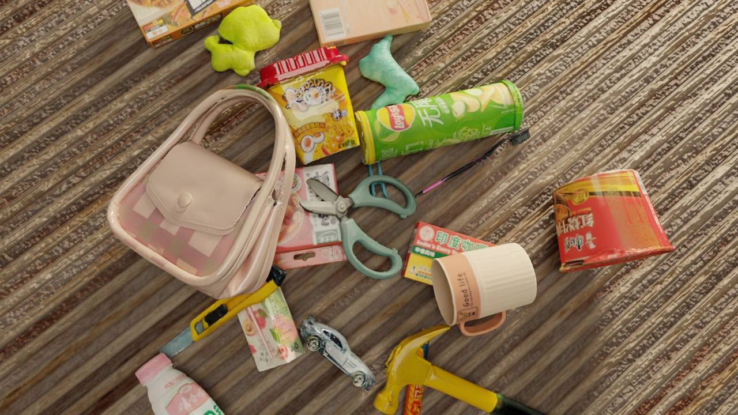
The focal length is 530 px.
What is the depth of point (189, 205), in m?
0.567
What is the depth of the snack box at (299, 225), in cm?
68.4
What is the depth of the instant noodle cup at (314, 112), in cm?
67.3
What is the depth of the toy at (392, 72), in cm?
72.3
